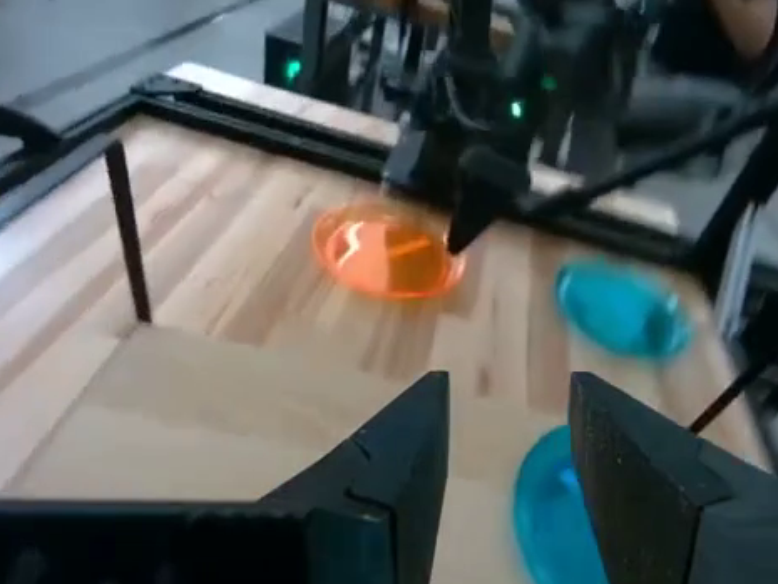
In the end effector frame, what up/down move lines me up with the translucent teal-blue round plastic plate at (x=554, y=534)?
1) 19cm up
2) 19cm down
Answer: 2
how far forward along the tool axis is the translucent teal-blue round plastic plate at (x=554, y=534) relative to the finger tips
1) 11cm
2) 17cm
Answer: 2
The gripper must shift which way to line up with the translucent teal-blue round plastic plate at (x=554, y=534), left or right?
1) left
2) right
Answer: 2
